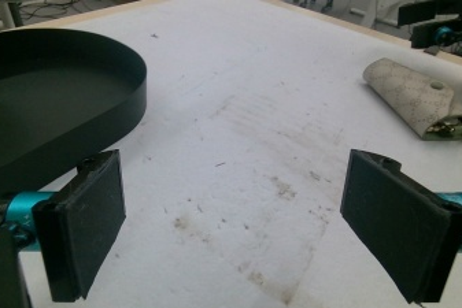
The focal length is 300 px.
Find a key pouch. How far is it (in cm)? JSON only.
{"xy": [417, 95], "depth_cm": 27.7}
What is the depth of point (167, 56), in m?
0.333
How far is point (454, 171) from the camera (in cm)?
24.3
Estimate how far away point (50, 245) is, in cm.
6.8
